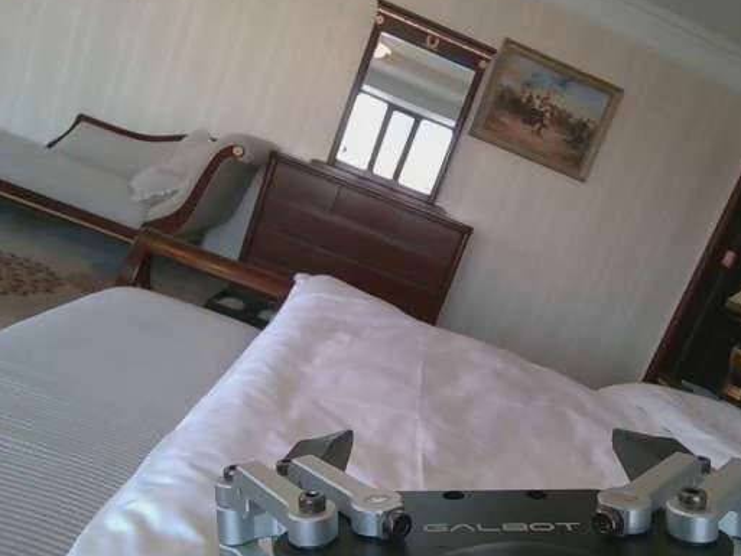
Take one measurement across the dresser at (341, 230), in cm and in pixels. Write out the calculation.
True size ≈ 112.1 cm
Endpoints: (255, 202), (455, 269)
Apparent size = √((455 - 255)² + (269 - 202)²) = 211 px
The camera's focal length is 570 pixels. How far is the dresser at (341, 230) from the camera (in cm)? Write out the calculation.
Depth = focal length × true size / apparent size = 570 × 112.1 / 211 = 302.8 cm
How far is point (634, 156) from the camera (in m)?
3.56
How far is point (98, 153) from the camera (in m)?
3.18
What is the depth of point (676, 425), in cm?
158.3
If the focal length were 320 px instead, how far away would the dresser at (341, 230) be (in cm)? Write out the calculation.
Depth = focal length × true size / apparent size = 320 × 112.1 / 211 = 170.0 cm
